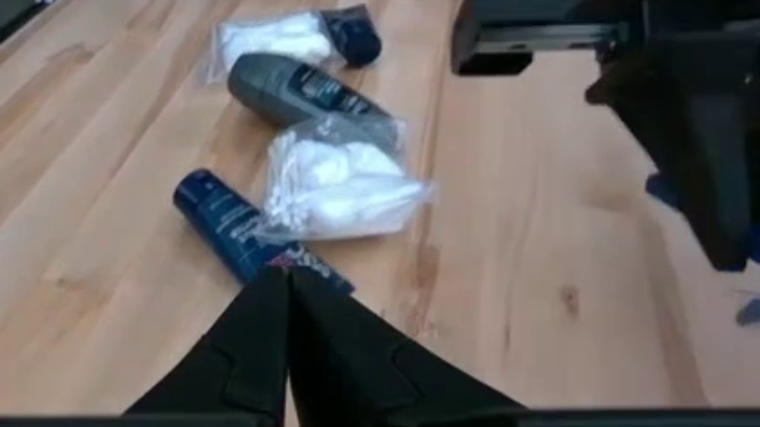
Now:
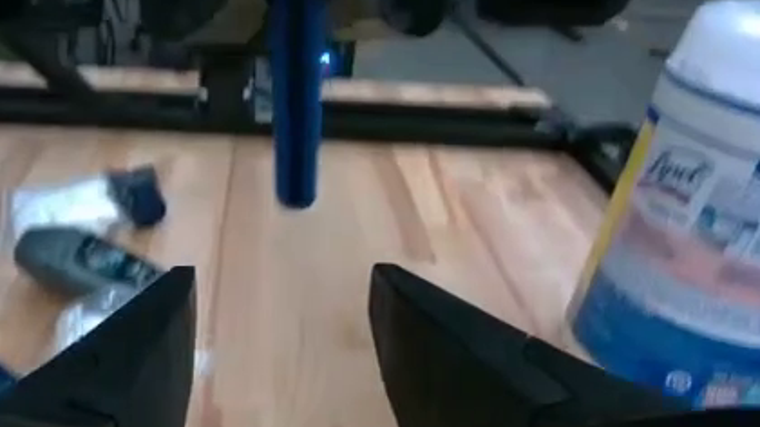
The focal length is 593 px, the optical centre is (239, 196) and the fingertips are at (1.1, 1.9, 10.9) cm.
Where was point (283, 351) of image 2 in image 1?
[510, 201]
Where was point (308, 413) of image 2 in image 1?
[537, 266]
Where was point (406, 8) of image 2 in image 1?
out of view
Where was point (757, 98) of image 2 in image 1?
out of view
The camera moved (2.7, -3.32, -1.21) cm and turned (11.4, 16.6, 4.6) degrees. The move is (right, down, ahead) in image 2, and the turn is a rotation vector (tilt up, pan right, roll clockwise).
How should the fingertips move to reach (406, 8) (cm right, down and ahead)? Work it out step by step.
Same point in image 1: out of view, so can't triangulate
Depth ≈ 15.1 cm
Right of the camera = (x - centre x) * depth / focal length = (406 - 239) * 15.1 / 593 = 4.3 cm
Down from the camera = (y - centre y) * depth / focal length = (8 - 196) * 15.1 / 593 = -4.8 cm
Offset = (right, down, depth) - fingertips = (4.3, -4.8, 15.1) - (1.1, 1.9, 10.9) = (3.2, -6.7, 4.2) cm
Would the fingertips close on that exact spot? no
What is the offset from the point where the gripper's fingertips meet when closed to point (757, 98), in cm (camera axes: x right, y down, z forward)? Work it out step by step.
Same point in image 1: out of view, so can't triangulate
Depth ≈ 24.5 cm
Right of the camera ≈ 21.7 cm
Down from the camera ≈ -4.1 cm
Offset = (right, down, depth) - fingertips = (21.7, -4.1, 24.5) - (1.1, 1.9, 10.9) = (20.6, -6.0, 13.6) cm
Would the fingertips close on that exact spot? no
